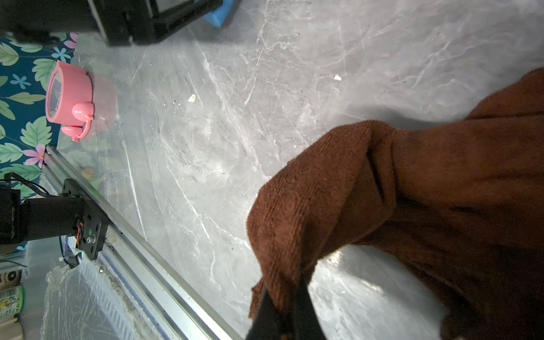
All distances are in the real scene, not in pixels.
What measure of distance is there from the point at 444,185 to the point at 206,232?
20.6cm

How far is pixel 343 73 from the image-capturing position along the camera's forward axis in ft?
0.484

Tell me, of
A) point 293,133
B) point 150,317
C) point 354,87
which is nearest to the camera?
point 354,87

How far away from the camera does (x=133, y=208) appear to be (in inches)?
11.23

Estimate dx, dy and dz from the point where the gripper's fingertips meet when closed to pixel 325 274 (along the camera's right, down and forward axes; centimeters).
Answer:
(3.5, 2.6, 5.0)

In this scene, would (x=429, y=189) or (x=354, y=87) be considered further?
(x=354, y=87)

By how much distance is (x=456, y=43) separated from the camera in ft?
0.381

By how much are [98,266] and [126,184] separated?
0.487 ft

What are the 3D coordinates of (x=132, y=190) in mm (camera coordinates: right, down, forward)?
(-221, 34, 289)

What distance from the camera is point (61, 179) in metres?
0.450

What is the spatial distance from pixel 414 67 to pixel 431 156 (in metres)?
0.062

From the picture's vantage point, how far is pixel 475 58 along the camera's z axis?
0.111 m

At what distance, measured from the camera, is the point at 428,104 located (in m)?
0.121

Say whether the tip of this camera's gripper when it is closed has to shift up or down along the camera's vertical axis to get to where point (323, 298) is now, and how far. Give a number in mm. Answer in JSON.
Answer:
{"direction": "down", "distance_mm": 43}

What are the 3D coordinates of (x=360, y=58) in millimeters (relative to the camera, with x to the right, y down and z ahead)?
(61, -75, 142)

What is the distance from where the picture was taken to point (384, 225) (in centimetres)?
12.0

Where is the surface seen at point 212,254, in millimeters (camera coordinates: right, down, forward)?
(-69, 87, 202)

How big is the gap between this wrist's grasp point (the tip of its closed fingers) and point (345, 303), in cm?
7.6

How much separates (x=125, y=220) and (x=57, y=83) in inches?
13.32

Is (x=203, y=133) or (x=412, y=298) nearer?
(x=412, y=298)

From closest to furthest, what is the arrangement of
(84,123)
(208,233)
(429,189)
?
(429,189) < (208,233) < (84,123)

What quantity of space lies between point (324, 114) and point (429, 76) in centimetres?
6.9

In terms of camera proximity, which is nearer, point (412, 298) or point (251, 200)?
point (412, 298)

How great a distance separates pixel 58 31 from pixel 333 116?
185 mm

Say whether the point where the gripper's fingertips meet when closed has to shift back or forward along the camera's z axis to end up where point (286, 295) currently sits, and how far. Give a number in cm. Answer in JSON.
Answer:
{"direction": "back", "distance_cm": 2.8}

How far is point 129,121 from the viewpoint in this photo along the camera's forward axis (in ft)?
1.015

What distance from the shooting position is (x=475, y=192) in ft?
0.307
